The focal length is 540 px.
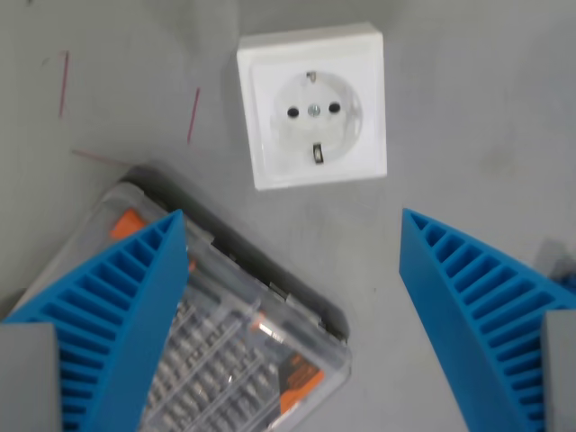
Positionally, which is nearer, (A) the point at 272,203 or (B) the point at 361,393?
(A) the point at 272,203

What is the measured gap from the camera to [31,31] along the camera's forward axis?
26.5 centimetres

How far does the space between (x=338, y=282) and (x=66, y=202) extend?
160mm

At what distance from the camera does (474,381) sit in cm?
10.7

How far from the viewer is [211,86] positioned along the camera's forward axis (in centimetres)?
27.6

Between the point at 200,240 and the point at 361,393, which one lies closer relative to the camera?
the point at 200,240

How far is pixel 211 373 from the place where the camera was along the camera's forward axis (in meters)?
0.323

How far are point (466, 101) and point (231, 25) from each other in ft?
0.408

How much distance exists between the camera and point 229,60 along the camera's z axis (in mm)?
271

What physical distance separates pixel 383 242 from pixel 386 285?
0.029m

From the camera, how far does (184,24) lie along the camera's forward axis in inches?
10.41

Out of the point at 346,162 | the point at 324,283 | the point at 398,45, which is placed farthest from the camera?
the point at 324,283

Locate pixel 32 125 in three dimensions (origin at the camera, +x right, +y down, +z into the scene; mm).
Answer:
(-133, -50, 282)

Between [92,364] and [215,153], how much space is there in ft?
0.662

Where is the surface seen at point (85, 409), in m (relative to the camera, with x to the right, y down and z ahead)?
(-0.034, 0.031, 0.090)

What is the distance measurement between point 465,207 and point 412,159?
4.3cm

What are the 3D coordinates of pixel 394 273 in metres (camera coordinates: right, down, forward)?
(0.061, 0.030, 0.321)

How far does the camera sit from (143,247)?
129 mm

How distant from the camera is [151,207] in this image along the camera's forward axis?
0.932 ft

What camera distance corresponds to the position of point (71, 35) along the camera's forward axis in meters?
0.266

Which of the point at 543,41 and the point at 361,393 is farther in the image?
the point at 361,393

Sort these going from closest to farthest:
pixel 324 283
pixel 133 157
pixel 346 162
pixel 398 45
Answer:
pixel 346 162 → pixel 398 45 → pixel 133 157 → pixel 324 283
